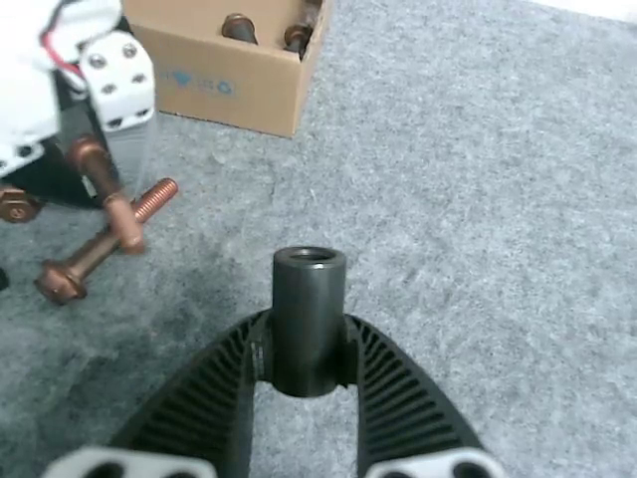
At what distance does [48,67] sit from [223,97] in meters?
0.104

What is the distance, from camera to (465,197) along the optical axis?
24.5 centimetres

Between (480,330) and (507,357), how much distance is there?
0.050ft

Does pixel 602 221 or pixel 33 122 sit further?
pixel 602 221

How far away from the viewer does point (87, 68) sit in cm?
14.7

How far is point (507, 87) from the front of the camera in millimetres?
309

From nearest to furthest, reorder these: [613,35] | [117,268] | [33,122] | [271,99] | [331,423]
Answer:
[33,122] → [331,423] → [117,268] → [271,99] → [613,35]

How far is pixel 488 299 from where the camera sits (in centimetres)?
21.0

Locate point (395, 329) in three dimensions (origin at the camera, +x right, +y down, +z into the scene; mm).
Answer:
(28, 39, 195)

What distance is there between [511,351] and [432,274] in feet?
0.155

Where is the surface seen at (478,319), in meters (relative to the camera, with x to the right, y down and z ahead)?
(0.067, 0.036, 0.203)

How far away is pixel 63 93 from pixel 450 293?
0.175m

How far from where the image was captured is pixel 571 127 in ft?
0.959

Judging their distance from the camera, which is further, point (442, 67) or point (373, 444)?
point (442, 67)

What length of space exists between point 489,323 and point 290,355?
0.395 ft

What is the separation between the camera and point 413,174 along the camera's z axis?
0.820ft

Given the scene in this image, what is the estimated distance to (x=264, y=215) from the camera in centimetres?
22.0

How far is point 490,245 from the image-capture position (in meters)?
0.228

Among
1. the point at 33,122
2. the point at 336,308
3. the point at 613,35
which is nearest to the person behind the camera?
the point at 336,308

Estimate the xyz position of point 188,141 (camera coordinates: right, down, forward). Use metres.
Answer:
(-0.076, -0.052, 0.241)

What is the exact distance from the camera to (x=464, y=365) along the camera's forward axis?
0.622ft

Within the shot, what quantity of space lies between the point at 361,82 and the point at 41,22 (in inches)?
7.70

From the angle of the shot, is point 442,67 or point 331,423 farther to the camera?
point 442,67
